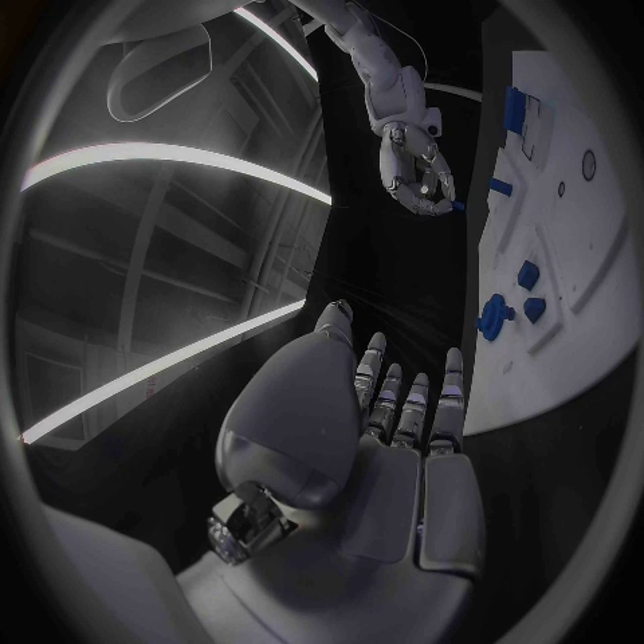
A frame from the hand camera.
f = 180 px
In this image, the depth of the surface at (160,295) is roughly 1.6 metres.
